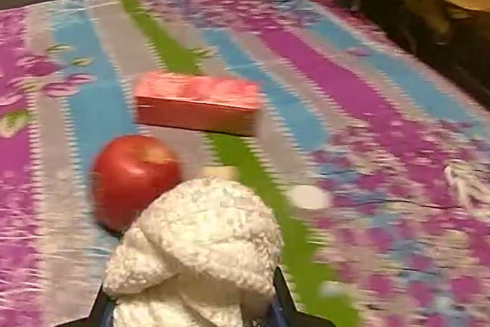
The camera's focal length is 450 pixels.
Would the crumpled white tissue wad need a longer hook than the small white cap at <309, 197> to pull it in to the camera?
No.
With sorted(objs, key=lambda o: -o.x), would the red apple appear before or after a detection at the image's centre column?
After.
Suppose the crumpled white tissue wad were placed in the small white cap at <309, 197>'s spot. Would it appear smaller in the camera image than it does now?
Yes.
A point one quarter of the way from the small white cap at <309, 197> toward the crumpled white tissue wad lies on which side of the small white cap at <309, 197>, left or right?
Left.
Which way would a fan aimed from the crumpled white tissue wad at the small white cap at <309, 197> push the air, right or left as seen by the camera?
Right.
